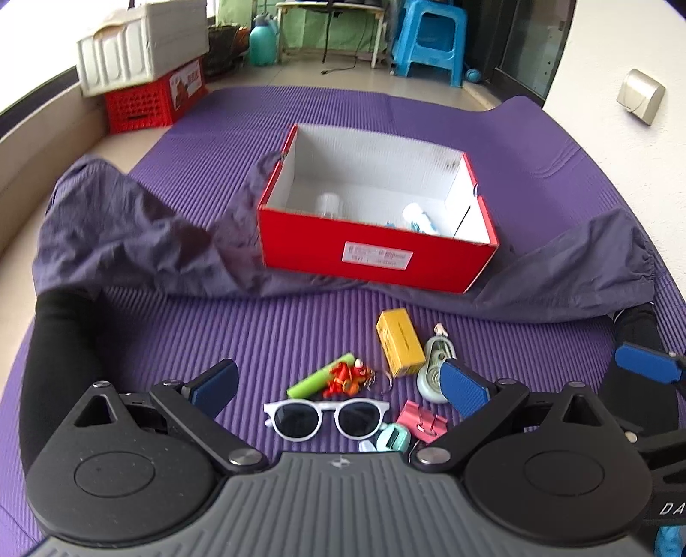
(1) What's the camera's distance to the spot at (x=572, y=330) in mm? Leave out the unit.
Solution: 408
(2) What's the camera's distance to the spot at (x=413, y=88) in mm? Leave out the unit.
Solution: 1152
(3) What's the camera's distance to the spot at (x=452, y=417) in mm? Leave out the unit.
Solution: 322
